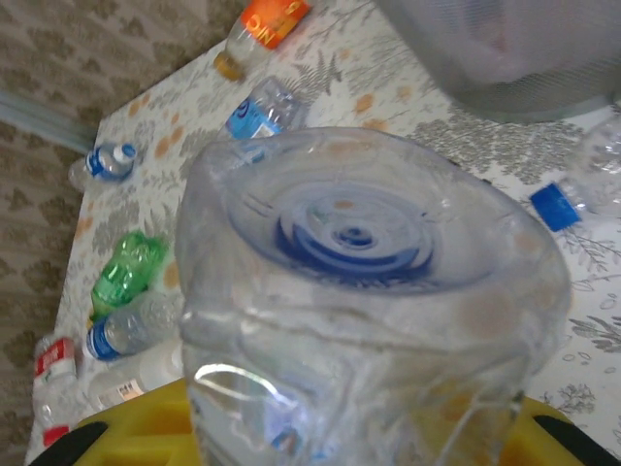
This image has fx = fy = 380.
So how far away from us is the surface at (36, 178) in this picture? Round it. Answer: 79 cm
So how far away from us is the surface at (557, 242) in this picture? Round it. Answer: 27 cm
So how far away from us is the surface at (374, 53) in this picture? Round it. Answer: 41 cm
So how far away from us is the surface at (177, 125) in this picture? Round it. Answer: 63 cm
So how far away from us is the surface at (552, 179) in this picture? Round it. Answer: 28 cm
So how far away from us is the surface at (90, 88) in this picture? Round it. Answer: 74 cm
